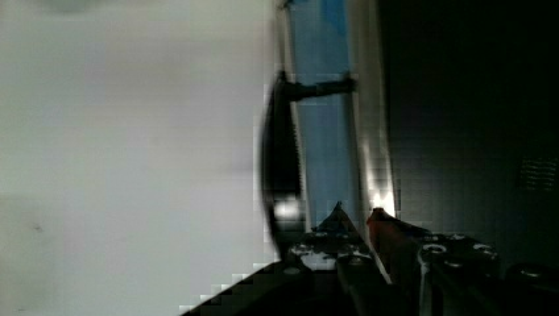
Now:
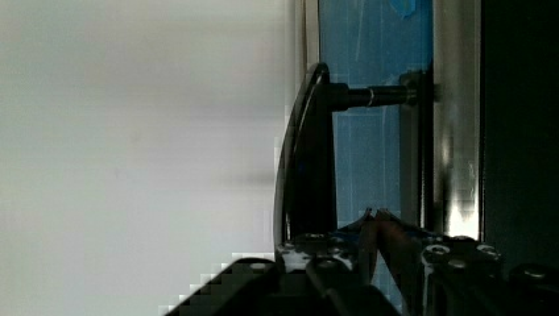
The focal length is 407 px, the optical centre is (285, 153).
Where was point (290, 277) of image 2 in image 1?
on the gripper
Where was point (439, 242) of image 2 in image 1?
on the gripper
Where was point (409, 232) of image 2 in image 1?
on the gripper
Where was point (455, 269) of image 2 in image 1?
on the gripper
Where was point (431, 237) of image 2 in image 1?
on the gripper
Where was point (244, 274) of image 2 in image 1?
on the gripper
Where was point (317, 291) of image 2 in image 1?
on the gripper
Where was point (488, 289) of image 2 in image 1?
on the gripper
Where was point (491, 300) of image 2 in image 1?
on the gripper
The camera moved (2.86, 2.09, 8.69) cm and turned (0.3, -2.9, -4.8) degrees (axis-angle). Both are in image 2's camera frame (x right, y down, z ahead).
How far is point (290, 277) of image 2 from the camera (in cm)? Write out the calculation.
Match in image 1: it moves with the camera, so can't triangulate
Depth by eye: about 11.5 cm
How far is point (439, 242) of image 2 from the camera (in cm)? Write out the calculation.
Match in image 1: it moves with the camera, so can't triangulate
Depth by eye: about 13.2 cm
